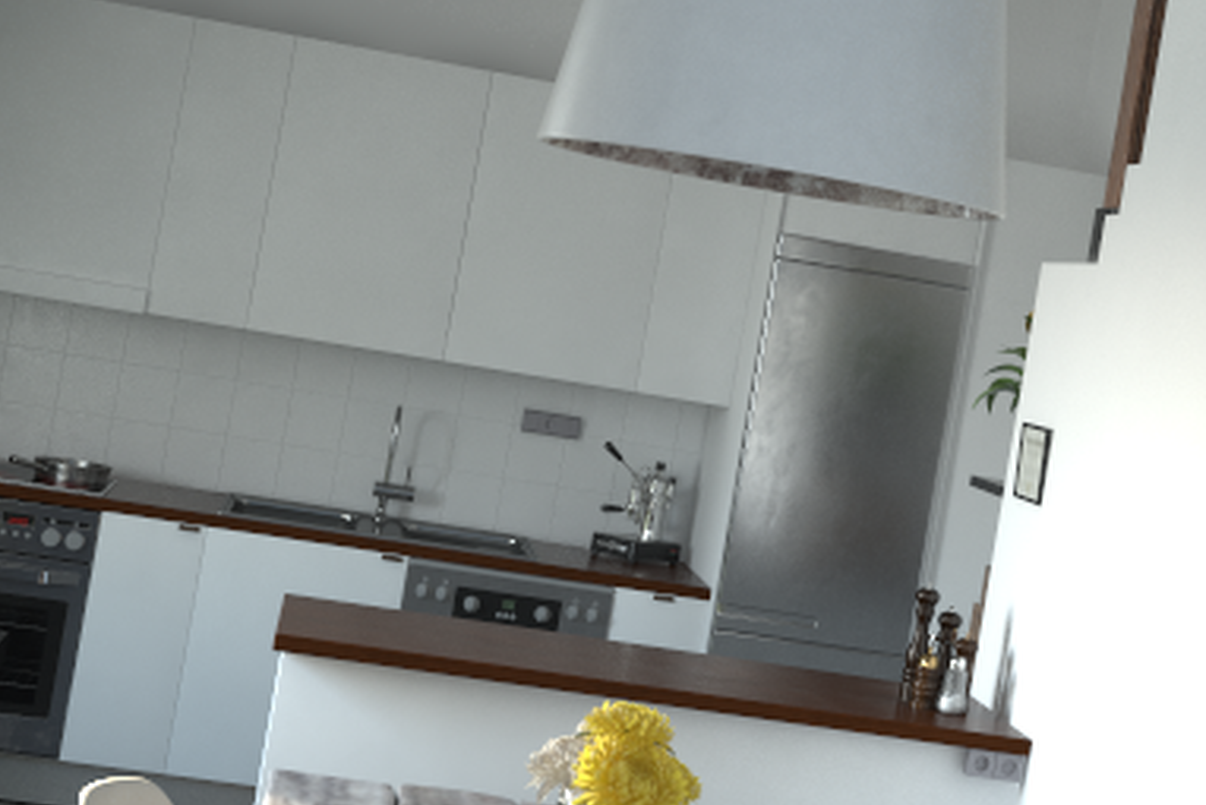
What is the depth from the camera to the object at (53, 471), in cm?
849.1
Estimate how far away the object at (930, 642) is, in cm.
661.1
